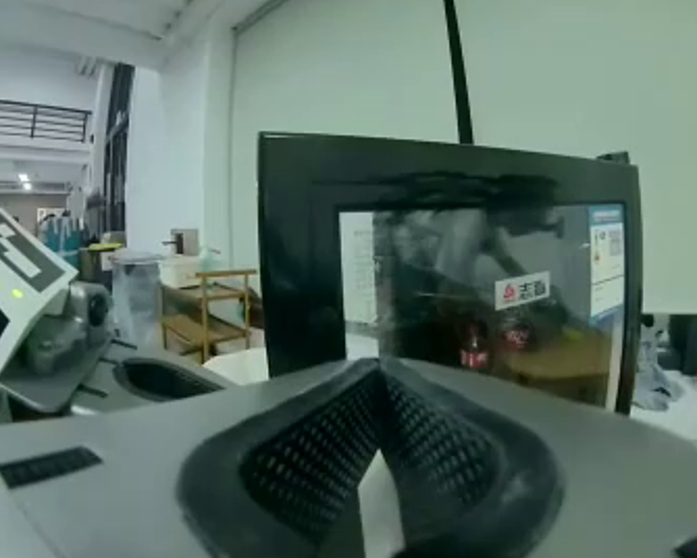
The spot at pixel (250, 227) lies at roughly 202.6 cm from the camera.
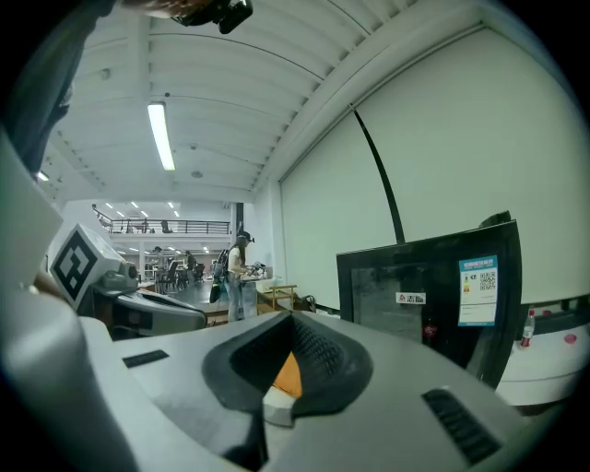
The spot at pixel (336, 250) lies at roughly 138.2 cm from the camera.
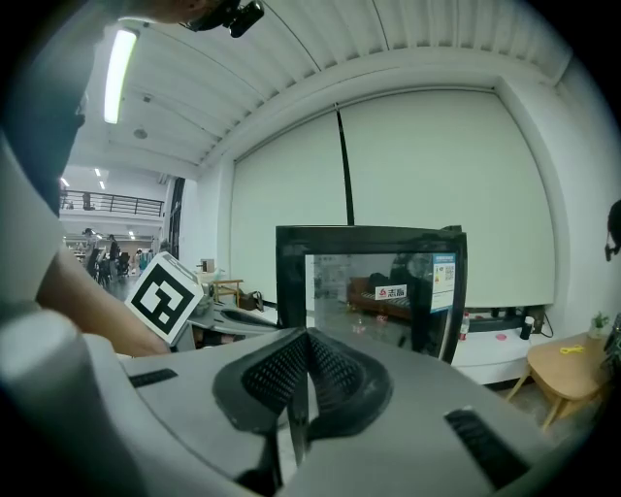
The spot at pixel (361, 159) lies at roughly 108.2 cm from the camera.
